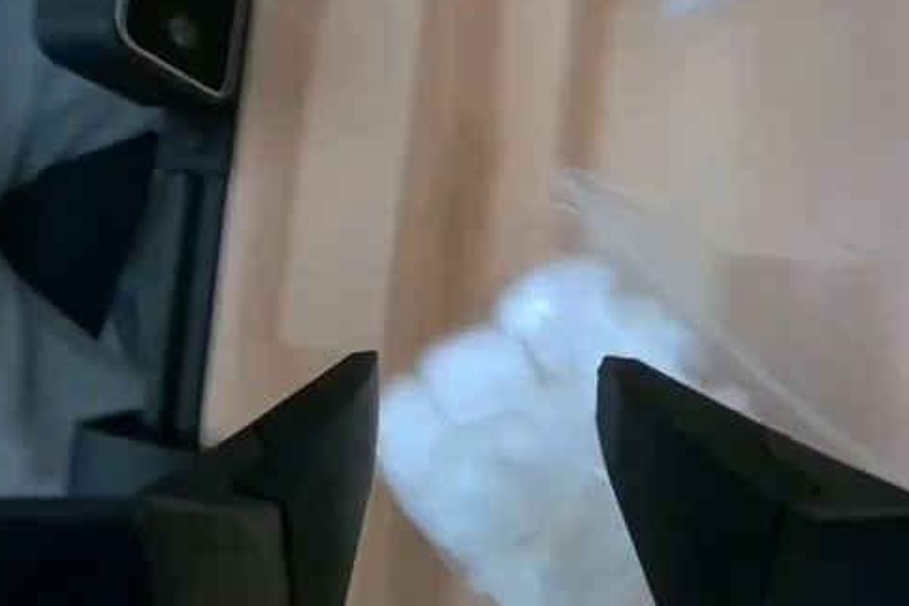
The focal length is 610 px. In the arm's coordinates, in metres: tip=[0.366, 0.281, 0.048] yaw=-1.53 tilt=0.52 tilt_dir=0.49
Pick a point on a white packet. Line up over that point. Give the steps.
White packet: pixel (526, 414)
Going straight down, the gripper lands at: (516, 362)
Gap right in the image ≈ 0.002 m
Gap up in the image ≈ -0.013 m
Image right, in the arm's axes = (cos(yaw), sin(yaw)) = (cos(-1.53), sin(-1.53)) = (0.041, -0.999)
Image up, in the arm's axes = (-sin(yaw), cos(yaw)) = (0.999, 0.041)
Move = gap right · image right + gap up · image up = 0.002 · (0.041, -0.999) + (-0.013) · (0.999, 0.041) = (-0.013, -0.003) m
Goal = tip + move = (0.366, 0.281) + (-0.013, -0.003) = (0.353, 0.278) m
Length of the move = √((-0.013)² + (-0.003)²) = 0.013 m
Lined up before the move (within 0.02 m)? 0.013 < 0.02, so yes
